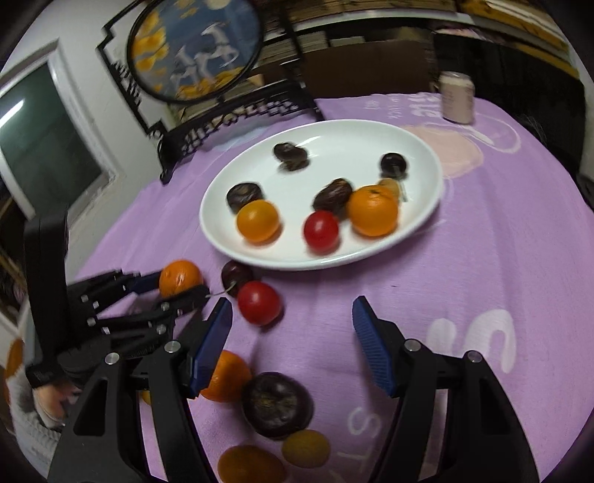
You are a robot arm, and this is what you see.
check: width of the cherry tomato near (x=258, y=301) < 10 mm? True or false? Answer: False.
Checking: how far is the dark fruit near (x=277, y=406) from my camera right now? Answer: 101 mm.
